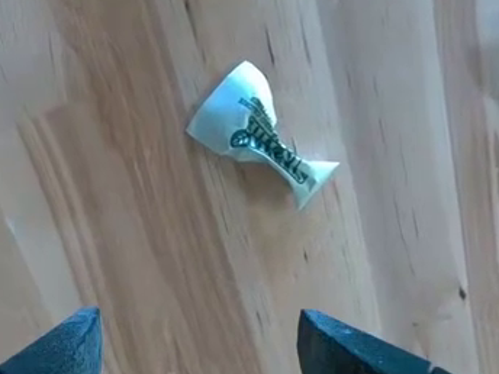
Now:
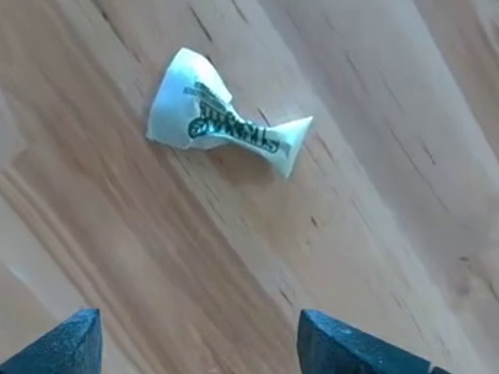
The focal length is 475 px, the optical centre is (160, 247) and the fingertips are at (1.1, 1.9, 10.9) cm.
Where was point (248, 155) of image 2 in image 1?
[277, 178]
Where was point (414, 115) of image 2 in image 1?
[414, 189]
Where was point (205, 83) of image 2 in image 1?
[261, 100]
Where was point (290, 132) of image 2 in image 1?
[320, 170]
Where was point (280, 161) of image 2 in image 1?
[302, 193]
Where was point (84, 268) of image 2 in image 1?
[83, 243]
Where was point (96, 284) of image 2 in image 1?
[89, 262]
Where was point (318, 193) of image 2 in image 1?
[318, 232]
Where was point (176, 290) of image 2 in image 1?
[164, 287]
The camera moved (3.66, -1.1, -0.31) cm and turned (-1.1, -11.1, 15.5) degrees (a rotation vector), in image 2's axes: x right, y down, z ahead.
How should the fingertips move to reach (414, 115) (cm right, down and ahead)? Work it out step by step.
In image 1: (414, 189)
Lens distortion: small
Corrected for the turn = (414, 189) rotated by (1.1, 11.1, -15.5) degrees = (517, 83)
Disparity in x = 517 - 414 = 103 px
Pixels from centre = 517 - 160 = 357 px
Depth = (focal length * move right - pixels from centre * move ahead) / disparity = (475 * 3.66 - 357 * (-0.31)) / 103 = (1738.5 - (-110.67)) / 103 = 1849.17 / 103 = 18.0 cm
Right of the camera = (x - centre x) * depth / focal length = (414 - 160) * 18.0 / 475 = 9.6 cm
Down from the camera = (y - centre y) * depth / focal length = (115 - 247) * 18.0 / 475 = -5.0 cm
Offset = (right, down, depth) - fingertips = (9.6, -5.0, 18.0) - (1.1, 1.9, 10.9) = (8.5, -6.9, 7.1) cm
Between the fingers? no
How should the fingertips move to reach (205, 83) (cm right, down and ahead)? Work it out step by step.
In image 1: (261, 100)
Lens distortion: small
Corrected for the turn = (261, 100) rotated by (1.1, 11.1, -15.5) degrees = (314, 46)
Disparity in x = 314 - 205 = 109 px
Pixels from centre = 314 - 160 = 154 px
Depth = (focal length * move right - pixels from centre * move ahead) / disparity = (475 * 3.66 - 154 * (-0.31)) / 109 = (1738.5 - (-47.74)) / 109 = 1786.24 / 109 = 16.4 cm
Right of the camera = (x - centre x) * depth / focal length = (205 - 160) * 16.4 / 475 = 1.6 cm
Down from the camera = (y - centre y) * depth / focal length = (83 - 247) * 16.4 / 475 = -5.7 cm
Offset = (right, down, depth) - fingertips = (1.6, -5.7, 16.4) - (1.1, 1.9, 10.9) = (0.5, -7.6, 5.5) cm
Between the fingers? no
